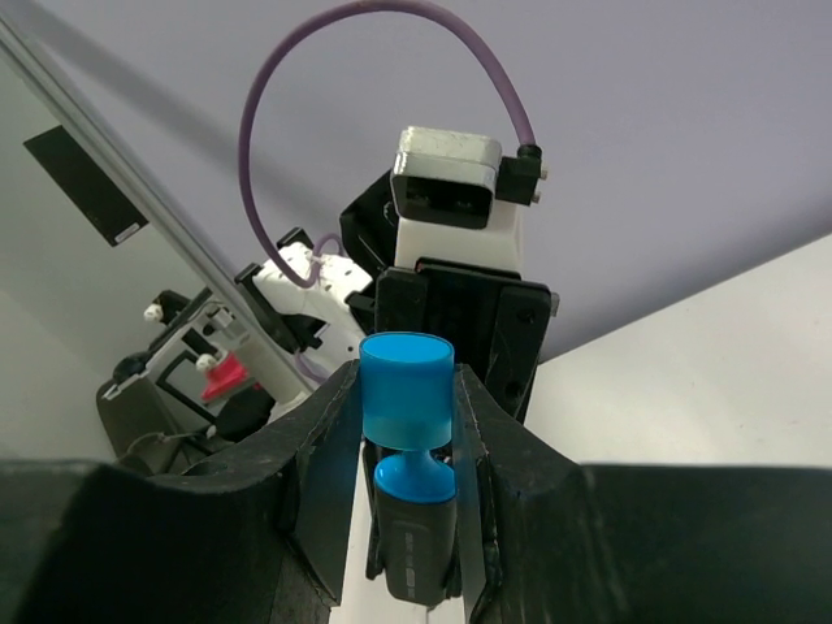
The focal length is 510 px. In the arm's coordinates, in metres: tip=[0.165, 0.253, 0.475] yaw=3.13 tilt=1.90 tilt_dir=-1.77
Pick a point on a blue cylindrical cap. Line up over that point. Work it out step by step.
Blue cylindrical cap: pixel (407, 384)
Spot straight below the gripper: (407, 373)
Error right in the image ~ 0.004 m
Error up in the image ~ -0.016 m
Image right, in the arm's axes = (cos(yaw), sin(yaw)) = (cos(3.13), sin(3.13)) = (-1.000, 0.012)
Image up, in the arm's axes = (-sin(yaw), cos(yaw)) = (-0.012, -1.000)
Move = error right * image right + error up * image up = 0.004 * (-1.000, 0.012) + (-0.016) * (-0.012, -1.000) = (-0.004, 0.016) m
Goal = tip + move = (0.165, 0.253) + (-0.004, 0.016) = (0.161, 0.269) m
Distance to move = sqrt((-0.004)**2 + 0.016**2) = 0.016 m
Lined up before moving (within 0.02 m)? 0.016 < 0.02, so yes
